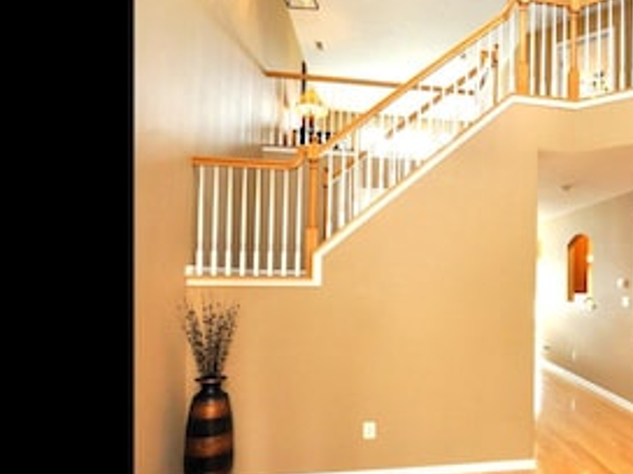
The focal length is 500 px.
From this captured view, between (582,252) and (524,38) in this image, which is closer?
(524,38)

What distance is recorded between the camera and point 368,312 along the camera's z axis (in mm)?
3701

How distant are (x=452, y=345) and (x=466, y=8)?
183 inches

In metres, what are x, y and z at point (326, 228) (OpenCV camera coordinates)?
(0.09, -0.06, 3.91)

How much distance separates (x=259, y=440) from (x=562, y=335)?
5.15 meters

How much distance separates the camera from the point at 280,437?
3.65 meters

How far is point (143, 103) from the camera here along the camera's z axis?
3079mm

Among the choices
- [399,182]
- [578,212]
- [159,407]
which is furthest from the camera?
[578,212]

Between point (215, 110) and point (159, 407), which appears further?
point (215, 110)

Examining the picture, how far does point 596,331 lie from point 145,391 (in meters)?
5.26

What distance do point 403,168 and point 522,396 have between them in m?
2.09

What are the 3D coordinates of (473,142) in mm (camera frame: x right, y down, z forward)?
(1198, -741, 3790)

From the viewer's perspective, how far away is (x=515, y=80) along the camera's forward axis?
3.87 metres

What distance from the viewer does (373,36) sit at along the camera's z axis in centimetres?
723

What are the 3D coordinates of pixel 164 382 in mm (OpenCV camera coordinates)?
(-870, 879, 3324)

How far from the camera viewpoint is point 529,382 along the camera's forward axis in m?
3.47

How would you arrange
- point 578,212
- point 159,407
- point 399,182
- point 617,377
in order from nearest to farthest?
point 159,407 < point 399,182 < point 617,377 < point 578,212

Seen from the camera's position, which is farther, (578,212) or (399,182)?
(578,212)

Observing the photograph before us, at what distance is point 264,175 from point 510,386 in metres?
2.48

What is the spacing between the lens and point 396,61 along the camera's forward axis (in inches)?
313

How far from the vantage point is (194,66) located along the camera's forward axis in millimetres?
3792

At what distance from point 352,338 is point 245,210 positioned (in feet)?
3.90

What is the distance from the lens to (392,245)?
12.2 ft
